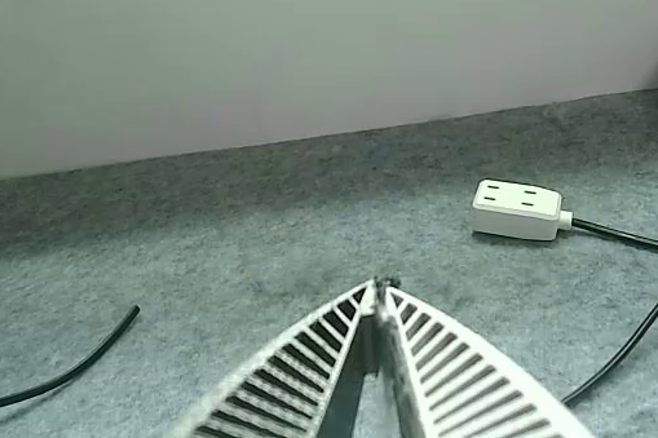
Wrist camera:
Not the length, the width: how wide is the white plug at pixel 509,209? It measures about 1.2 in.
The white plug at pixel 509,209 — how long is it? Roughly 2.2 in at its longest.
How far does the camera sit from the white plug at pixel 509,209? 13.0 in, roughly.
